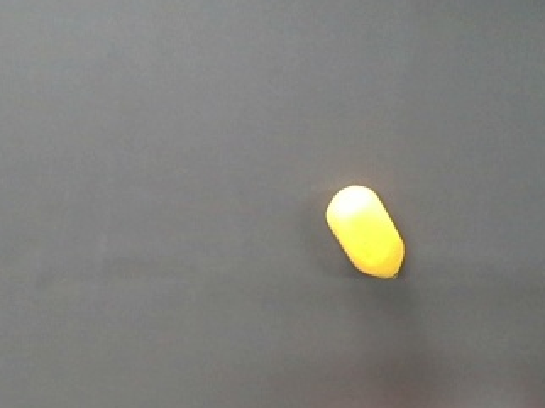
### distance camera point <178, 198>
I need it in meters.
0.582 meters

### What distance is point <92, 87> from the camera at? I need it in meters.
0.572 meters

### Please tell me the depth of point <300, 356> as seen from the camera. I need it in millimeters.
598 millimeters

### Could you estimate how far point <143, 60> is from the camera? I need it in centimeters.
56.9 centimeters

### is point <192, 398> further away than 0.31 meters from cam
yes

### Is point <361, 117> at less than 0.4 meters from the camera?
no

